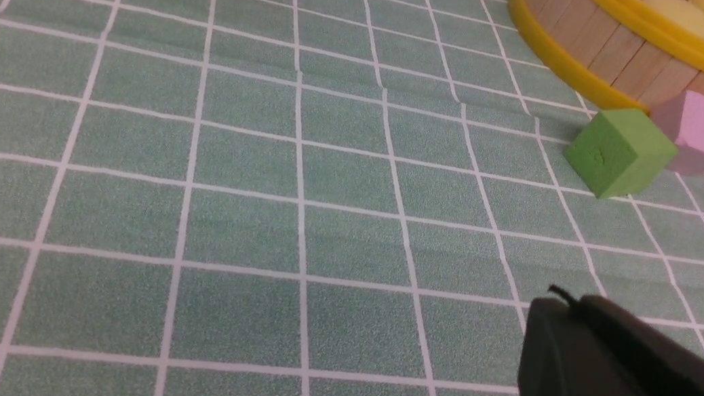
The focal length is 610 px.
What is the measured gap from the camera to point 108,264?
0.216 m

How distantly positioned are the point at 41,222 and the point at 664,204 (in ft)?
1.060

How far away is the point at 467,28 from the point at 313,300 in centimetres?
26.1

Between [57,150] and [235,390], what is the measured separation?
120 millimetres

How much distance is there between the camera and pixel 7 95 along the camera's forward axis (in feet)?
0.821

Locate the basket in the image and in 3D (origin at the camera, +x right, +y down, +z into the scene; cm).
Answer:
(597, 53), at (15.6, -9.2, 39.7)

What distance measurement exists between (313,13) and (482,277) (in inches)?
7.65

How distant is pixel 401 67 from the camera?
0.365 meters

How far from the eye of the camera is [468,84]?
1.236ft

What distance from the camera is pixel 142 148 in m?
0.256

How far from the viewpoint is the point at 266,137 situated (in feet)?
0.938

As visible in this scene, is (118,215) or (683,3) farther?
(683,3)

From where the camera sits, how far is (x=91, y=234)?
222 millimetres

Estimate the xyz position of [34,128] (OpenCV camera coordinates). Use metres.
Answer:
(-0.128, -0.028, 0.244)

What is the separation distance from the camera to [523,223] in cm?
30.7

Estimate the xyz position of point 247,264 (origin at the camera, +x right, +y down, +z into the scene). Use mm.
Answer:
(-40, 26, 236)

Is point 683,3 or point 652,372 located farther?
point 683,3

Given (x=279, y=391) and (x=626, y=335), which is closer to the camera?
(x=626, y=335)
